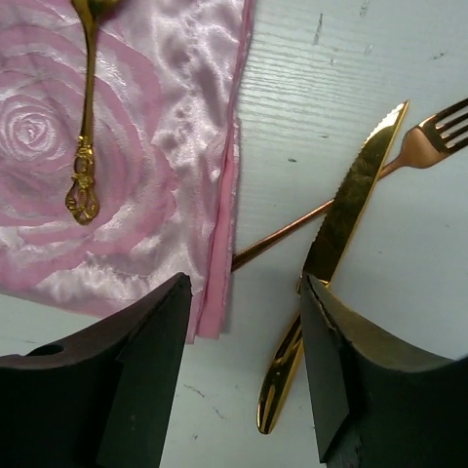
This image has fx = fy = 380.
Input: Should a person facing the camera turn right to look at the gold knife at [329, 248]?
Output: no
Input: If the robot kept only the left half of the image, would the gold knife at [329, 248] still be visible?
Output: no
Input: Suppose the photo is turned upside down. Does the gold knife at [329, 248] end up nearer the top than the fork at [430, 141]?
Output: yes
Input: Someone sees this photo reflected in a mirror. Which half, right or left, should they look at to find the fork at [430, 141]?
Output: left
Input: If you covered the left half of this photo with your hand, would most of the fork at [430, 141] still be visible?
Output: yes
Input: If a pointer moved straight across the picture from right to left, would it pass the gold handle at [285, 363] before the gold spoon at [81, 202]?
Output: yes
